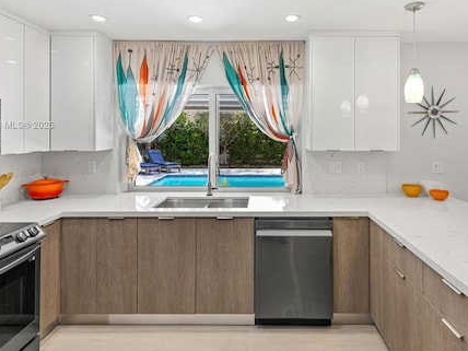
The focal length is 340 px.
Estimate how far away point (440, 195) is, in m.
2.863
